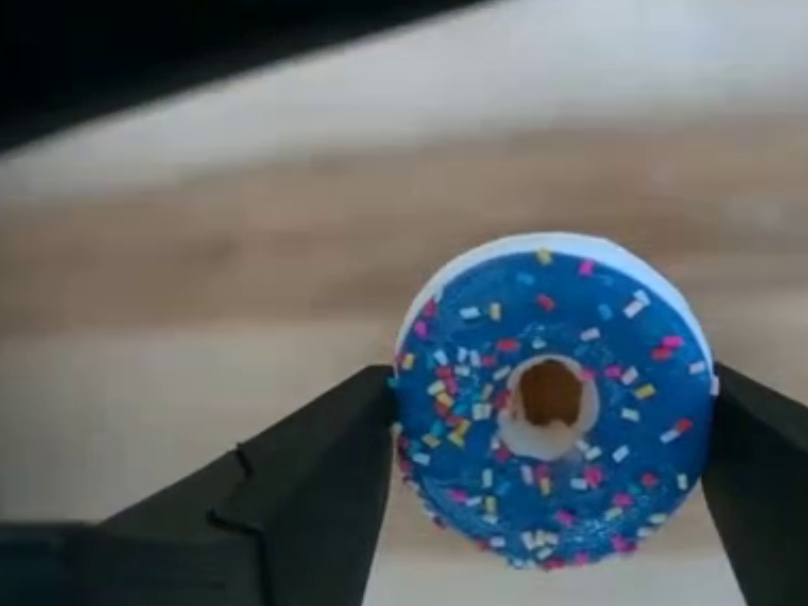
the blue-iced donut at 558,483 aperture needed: 0.043m.
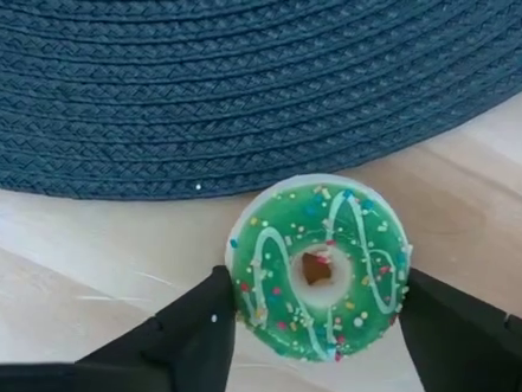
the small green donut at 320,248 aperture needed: 0.045m.
